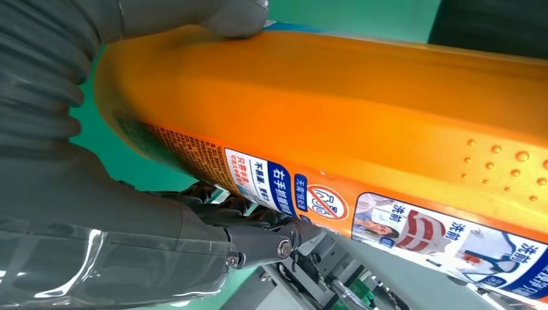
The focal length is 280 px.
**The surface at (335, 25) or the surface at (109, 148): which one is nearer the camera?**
The surface at (109, 148) is closest.

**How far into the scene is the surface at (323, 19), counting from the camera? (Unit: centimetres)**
The camera is 35.2 cm from the surface at (323, 19).

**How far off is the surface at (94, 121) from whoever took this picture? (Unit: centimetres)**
The depth is 23.5 cm.

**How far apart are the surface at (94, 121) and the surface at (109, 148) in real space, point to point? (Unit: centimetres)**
~3.0 cm

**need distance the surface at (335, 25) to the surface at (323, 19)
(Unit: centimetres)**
That's roughly 2.6 cm.

